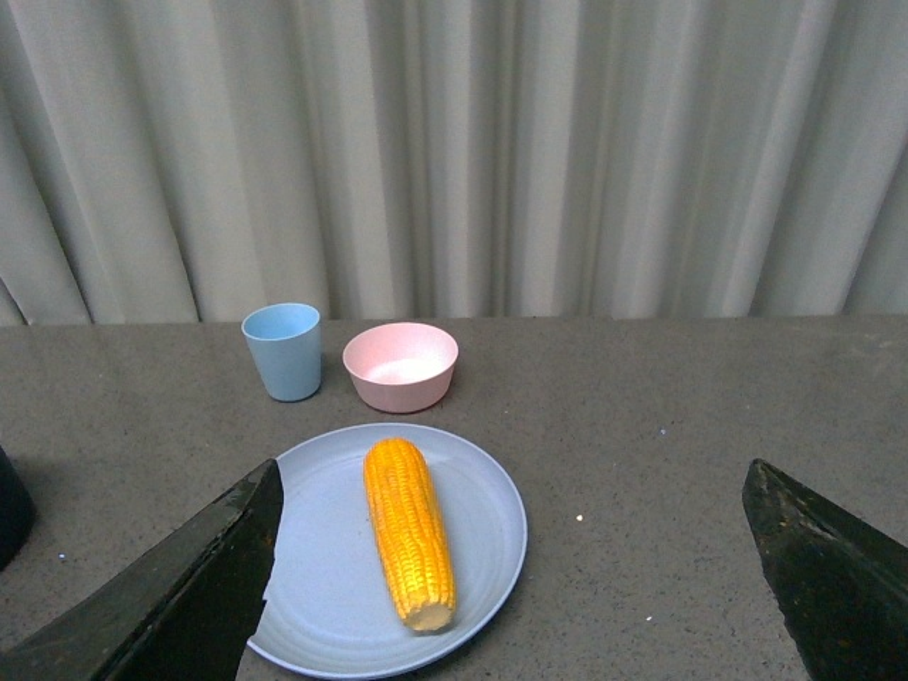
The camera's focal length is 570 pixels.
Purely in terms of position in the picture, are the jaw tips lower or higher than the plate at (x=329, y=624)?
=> Higher.
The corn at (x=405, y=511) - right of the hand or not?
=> No.
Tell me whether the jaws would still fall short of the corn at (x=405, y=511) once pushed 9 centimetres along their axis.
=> Yes.
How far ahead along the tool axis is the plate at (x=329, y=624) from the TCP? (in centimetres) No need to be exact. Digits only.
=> 15
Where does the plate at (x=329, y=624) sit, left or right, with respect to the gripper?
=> left
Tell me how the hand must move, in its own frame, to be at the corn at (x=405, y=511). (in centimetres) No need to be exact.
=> 4 left, then 23 down, then 21 forward
